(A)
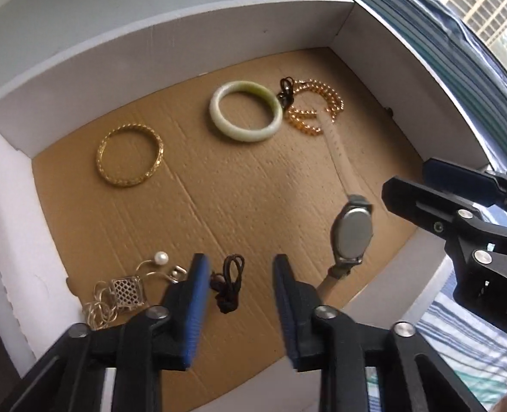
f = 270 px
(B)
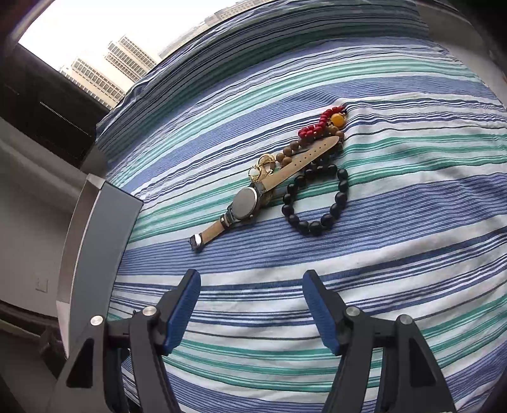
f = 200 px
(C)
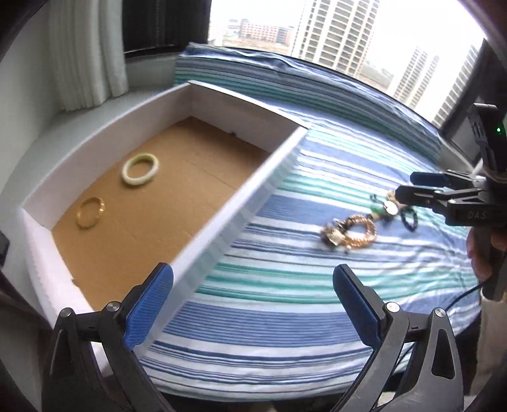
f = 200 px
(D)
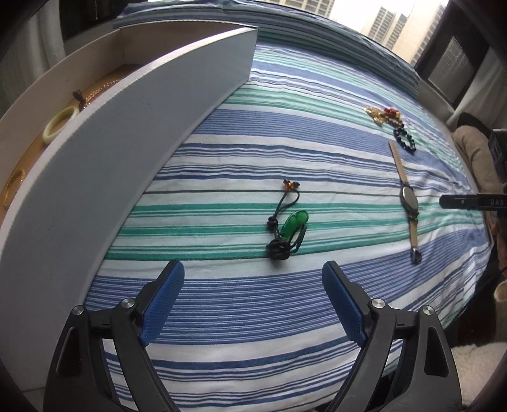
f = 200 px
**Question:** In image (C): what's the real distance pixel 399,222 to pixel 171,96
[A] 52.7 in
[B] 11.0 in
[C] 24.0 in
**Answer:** [C] 24.0 in

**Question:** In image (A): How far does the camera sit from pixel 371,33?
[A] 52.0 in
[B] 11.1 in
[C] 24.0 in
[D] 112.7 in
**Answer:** [B] 11.1 in

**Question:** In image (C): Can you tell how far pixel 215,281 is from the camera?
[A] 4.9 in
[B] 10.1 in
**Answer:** [B] 10.1 in

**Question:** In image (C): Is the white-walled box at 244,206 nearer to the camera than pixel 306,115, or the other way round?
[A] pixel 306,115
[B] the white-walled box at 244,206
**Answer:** [B] the white-walled box at 244,206

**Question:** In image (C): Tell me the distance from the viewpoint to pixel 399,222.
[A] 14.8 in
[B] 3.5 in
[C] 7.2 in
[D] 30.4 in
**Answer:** [A] 14.8 in

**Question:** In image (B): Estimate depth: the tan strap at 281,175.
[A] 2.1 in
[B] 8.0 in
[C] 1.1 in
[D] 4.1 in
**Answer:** [B] 8.0 in

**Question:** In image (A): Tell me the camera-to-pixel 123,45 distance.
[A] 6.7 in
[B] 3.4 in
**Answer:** [A] 6.7 in

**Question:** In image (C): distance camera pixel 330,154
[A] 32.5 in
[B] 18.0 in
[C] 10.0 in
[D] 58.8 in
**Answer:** [B] 18.0 in

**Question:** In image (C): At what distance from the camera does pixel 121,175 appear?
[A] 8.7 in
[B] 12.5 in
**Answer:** [B] 12.5 in

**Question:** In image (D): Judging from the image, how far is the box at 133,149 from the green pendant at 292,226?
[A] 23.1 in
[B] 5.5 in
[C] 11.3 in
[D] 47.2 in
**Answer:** [B] 5.5 in

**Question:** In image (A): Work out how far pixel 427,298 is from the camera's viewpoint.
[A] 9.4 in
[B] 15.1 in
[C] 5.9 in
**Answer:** [C] 5.9 in

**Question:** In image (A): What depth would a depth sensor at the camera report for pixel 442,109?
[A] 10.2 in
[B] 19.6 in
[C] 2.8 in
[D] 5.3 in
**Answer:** [A] 10.2 in

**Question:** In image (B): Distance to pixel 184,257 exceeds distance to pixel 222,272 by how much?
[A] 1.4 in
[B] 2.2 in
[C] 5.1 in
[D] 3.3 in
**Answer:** [A] 1.4 in

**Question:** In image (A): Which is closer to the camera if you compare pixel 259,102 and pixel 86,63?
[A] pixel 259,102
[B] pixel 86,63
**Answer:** [B] pixel 86,63

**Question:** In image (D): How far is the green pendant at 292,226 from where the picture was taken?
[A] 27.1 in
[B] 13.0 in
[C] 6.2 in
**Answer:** [C] 6.2 in

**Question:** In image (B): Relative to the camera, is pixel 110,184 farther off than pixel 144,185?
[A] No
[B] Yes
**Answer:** [A] No

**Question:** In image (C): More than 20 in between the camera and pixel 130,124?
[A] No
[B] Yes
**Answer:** [A] No

